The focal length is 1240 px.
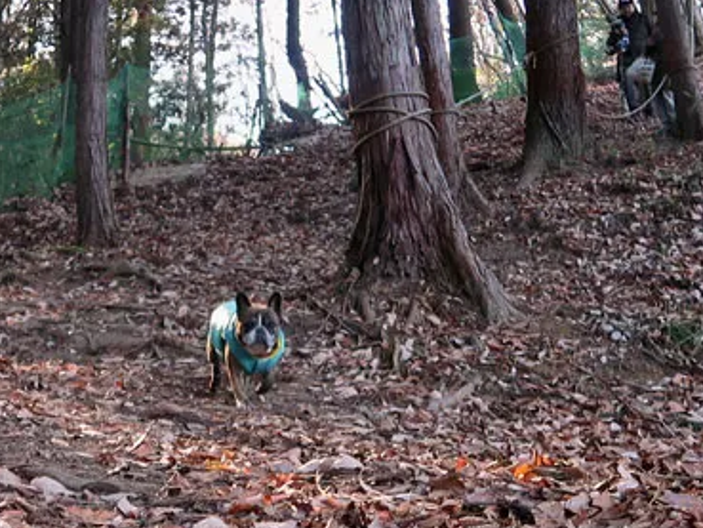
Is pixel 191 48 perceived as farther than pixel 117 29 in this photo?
Yes

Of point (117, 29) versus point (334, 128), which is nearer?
point (334, 128)

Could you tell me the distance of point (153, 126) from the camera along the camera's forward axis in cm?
2021

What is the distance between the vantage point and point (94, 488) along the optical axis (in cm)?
468

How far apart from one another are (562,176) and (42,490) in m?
8.55

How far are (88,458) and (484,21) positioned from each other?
42.6m

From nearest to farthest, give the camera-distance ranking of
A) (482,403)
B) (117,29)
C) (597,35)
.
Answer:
(482,403) < (597,35) < (117,29)

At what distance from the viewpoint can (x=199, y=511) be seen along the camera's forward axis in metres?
4.46

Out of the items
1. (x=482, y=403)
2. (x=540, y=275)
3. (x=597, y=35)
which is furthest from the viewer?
(x=597, y=35)

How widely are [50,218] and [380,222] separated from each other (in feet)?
22.6

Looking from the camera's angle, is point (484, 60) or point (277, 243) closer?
point (277, 243)

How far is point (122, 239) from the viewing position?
1253cm

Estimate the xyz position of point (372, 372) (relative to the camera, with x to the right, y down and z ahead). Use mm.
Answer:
(120, 658, 7480)

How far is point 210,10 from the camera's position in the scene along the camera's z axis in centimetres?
3907

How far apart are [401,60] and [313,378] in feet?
8.22

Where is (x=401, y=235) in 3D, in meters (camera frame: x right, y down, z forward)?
(0.33, -0.19, 8.58)

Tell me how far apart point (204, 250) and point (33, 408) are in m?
5.37

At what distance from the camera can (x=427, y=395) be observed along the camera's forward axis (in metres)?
7.05

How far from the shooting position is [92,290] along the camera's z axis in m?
10.1

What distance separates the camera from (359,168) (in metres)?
8.89

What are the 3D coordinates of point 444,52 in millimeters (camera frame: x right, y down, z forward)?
(876, -2015, 12070)

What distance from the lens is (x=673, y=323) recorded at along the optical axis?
26.7 ft

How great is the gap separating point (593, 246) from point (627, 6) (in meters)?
4.95
